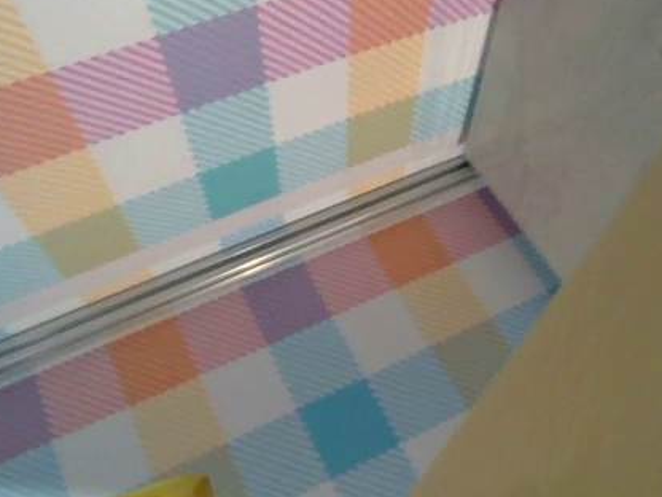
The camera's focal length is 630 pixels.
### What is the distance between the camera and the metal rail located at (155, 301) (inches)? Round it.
30 in.

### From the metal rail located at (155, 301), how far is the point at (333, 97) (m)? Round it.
0.32 m.

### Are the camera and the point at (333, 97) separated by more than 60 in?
No.

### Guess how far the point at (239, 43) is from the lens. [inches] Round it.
22 in.

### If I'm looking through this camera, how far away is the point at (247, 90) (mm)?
600 mm.

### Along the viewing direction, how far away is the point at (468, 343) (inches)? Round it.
30 in.

